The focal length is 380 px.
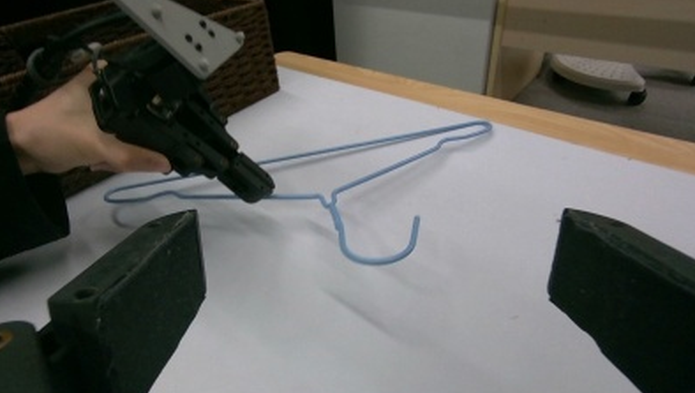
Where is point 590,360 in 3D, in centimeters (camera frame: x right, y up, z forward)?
(13.6, -9.2, 21.5)

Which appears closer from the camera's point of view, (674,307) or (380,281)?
(674,307)

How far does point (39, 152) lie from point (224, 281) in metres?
0.16

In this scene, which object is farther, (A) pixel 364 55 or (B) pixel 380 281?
(A) pixel 364 55

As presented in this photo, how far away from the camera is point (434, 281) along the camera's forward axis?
26.8 cm

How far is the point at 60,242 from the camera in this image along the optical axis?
0.34 metres

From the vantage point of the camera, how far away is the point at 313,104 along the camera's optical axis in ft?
1.65

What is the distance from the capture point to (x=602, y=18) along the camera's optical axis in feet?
3.82

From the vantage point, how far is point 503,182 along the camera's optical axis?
344mm

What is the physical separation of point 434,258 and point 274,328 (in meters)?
0.12

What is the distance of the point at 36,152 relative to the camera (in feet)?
0.89

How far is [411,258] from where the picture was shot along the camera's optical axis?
0.29 meters

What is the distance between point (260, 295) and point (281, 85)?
1.223 ft

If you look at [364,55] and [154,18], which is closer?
[154,18]

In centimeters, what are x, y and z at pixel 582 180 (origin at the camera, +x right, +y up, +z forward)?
(20.5, 1.4, 33.5)

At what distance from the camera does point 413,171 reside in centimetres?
37.0

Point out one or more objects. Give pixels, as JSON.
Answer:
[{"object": "hanger", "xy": [374, 152]}]

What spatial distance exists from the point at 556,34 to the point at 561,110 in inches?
16.21
